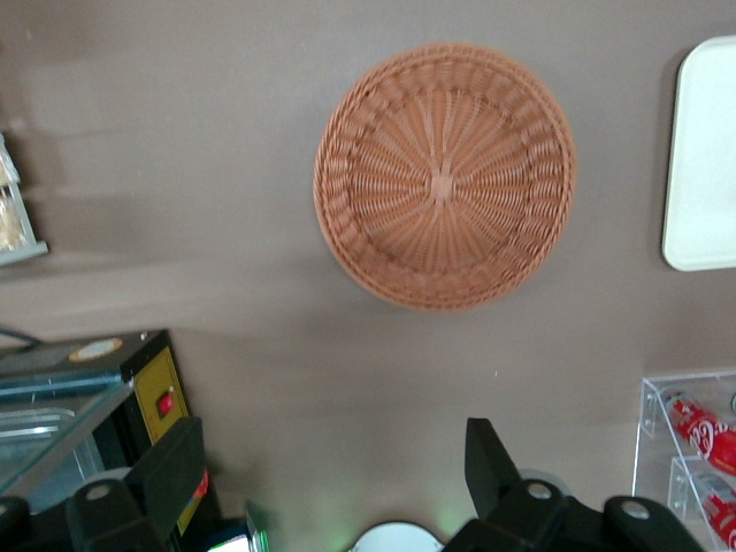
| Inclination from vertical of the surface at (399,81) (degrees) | 39° |
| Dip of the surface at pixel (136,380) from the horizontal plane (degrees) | 87° |
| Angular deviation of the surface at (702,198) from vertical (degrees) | 90° |
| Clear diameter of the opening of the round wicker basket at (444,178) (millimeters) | 278 mm |
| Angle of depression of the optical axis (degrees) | 74° |
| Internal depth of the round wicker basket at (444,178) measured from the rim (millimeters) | 46 mm |
